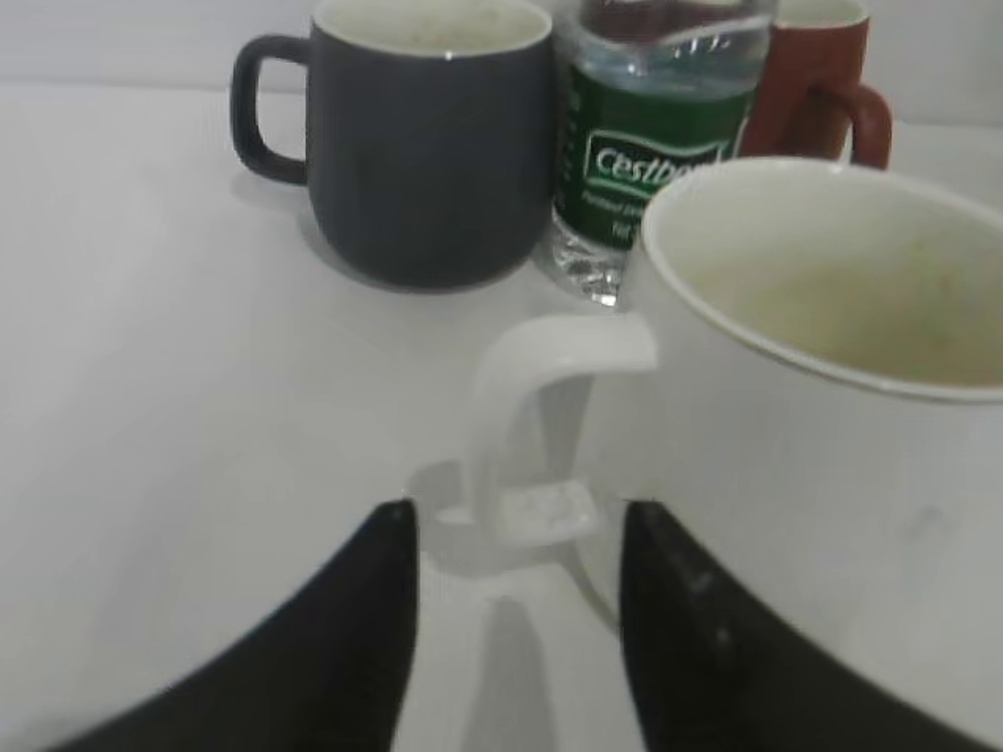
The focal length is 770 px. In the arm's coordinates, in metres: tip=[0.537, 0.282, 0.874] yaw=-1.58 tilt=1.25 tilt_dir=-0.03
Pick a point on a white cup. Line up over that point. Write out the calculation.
White cup: at (815, 425)
Going straight down, the gripper lands at: (495, 718)
Error right in the picture ≈ 0.044 m
Error up in the picture ≈ 0.012 m
Picture right, in the arm's axes = (cos(yaw), sin(yaw)) = (cos(-1.58), sin(-1.58)) = (-0.009, -1.000)
Picture up, in the arm's axes = (-sin(yaw), cos(yaw)) = (1.000, -0.009)
Move = error right · picture right + error up · picture up = 0.044 · (-0.009, -1.000) + 0.012 · (1.000, -0.009) = (0.012, -0.044) m
Goal = tip + move = (0.537, 0.282) + (0.012, -0.044) = (0.549, 0.238) m
Distance to move = √(0.012² + (-0.044)²) = 0.046 m
Lined up already (within 0.02 m)? 0.046 ≥ 0.02, so no
